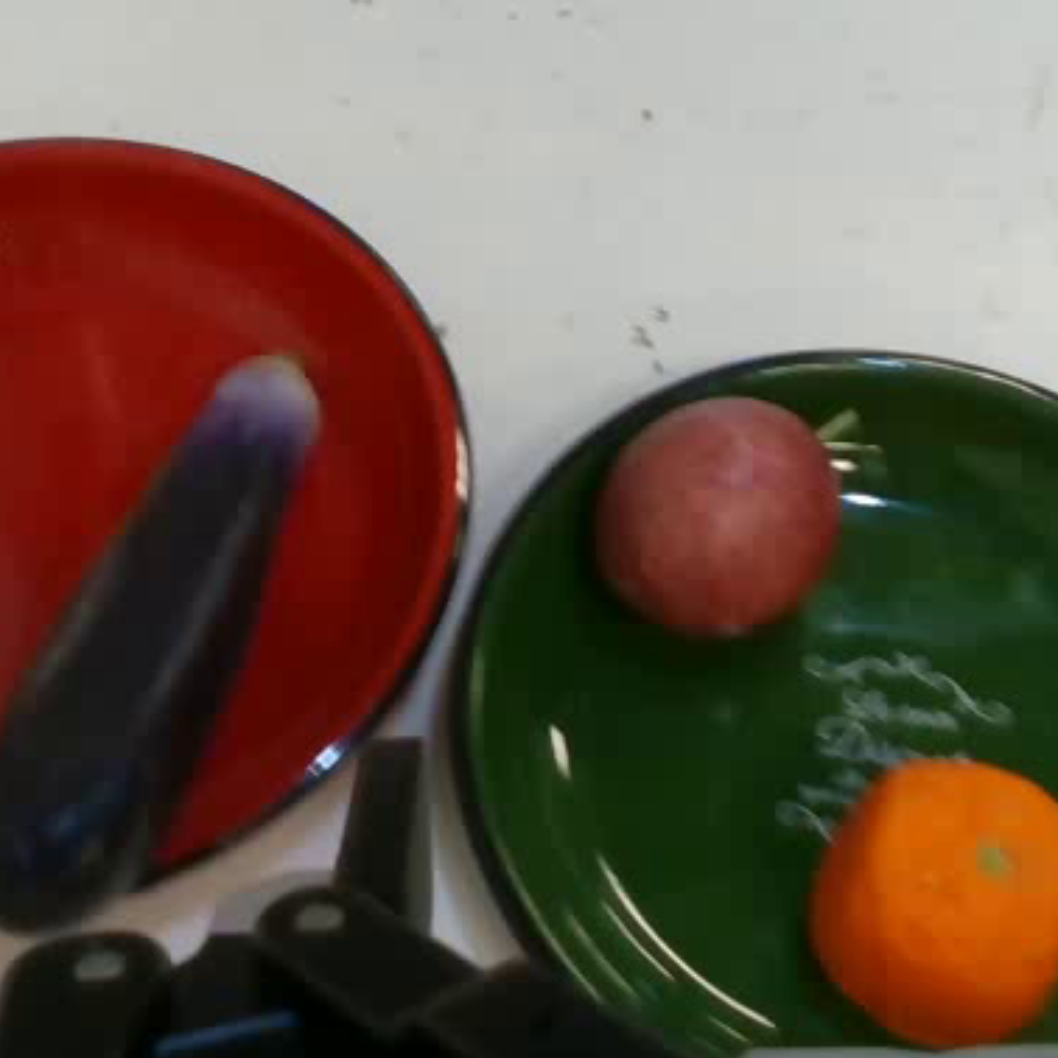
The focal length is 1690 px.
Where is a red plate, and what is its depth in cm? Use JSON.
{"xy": [82, 281], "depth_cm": 52.7}
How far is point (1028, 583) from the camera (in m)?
0.469
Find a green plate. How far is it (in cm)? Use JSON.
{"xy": [1039, 603], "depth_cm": 46.7}
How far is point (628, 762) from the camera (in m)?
0.444
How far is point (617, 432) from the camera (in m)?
0.465
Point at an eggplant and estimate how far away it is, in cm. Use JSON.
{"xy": [71, 796], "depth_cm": 36.9}
